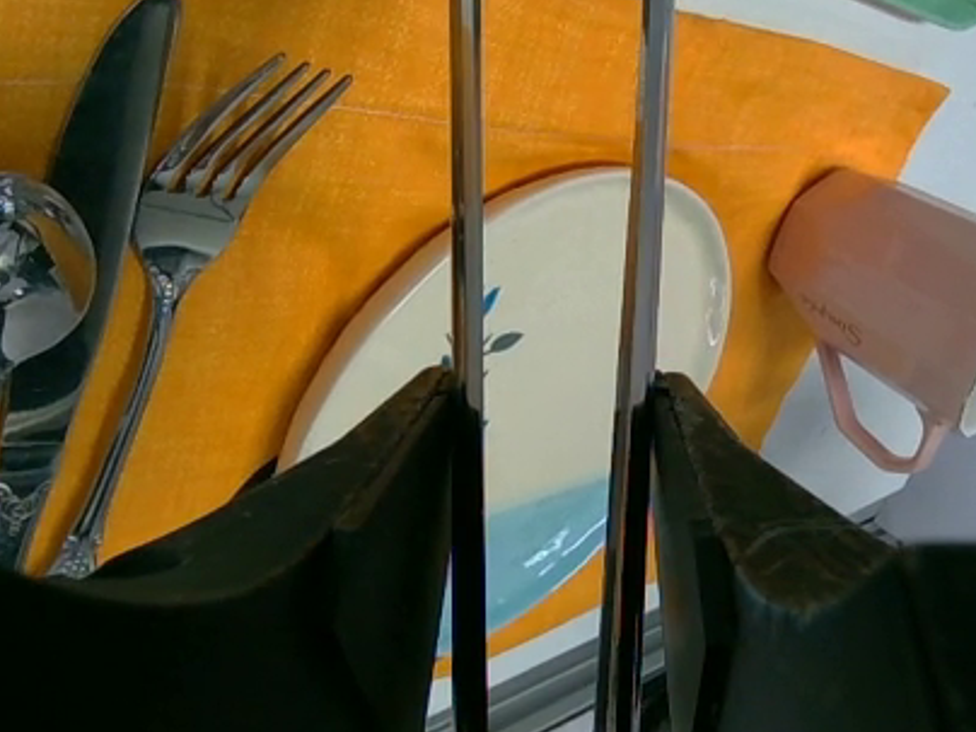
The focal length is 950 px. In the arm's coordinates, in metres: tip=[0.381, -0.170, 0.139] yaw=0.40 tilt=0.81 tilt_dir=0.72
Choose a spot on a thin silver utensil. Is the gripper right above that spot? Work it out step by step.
Thin silver utensil: at (201, 189)
Where the gripper would land: (212, 143)
Error right in the picture ≈ -0.006 m
Error up in the picture ≈ -0.011 m
Picture right, in the arm's axes = (cos(yaw), sin(yaw)) = (cos(0.40), sin(0.40)) = (0.921, 0.389)
Picture up, in the arm's axes = (-sin(yaw), cos(yaw)) = (-0.389, 0.921)
Move = error right * picture right + error up * picture up = -0.006 * (0.921, 0.389) + (-0.011) * (-0.389, 0.921) = (-0.001, -0.012) m
Goal = tip + move = (0.381, -0.170) + (-0.001, -0.012) = (0.380, -0.182) m
Length of the move = sqrt((-0.001)^2 + (-0.012)^2) = 0.012 m
Lined up (within 0.02 m)? 0.012 < 0.02, so yes
